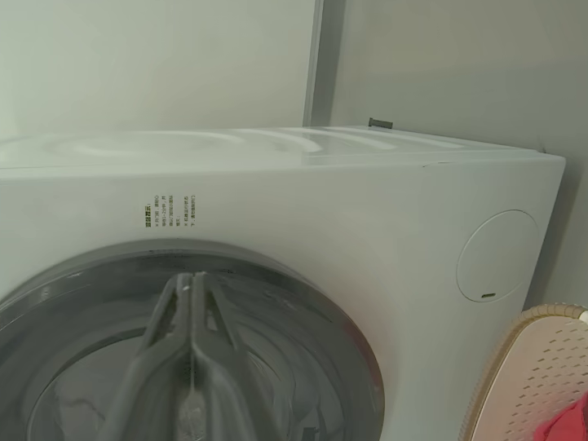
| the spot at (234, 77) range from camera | 858 mm |
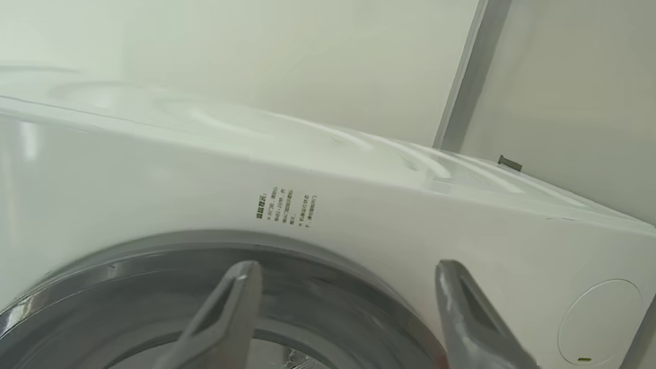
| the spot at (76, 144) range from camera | 347 mm |
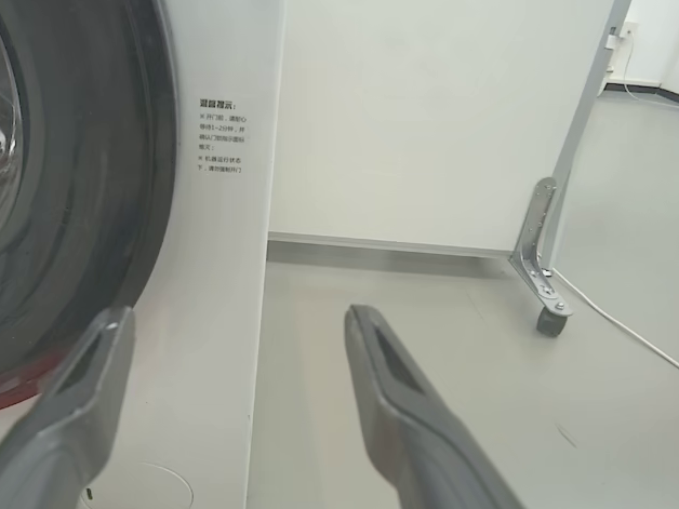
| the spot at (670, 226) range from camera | 1541 mm |
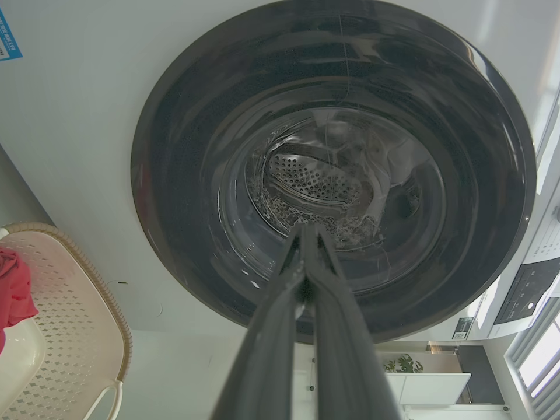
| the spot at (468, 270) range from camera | 358 mm |
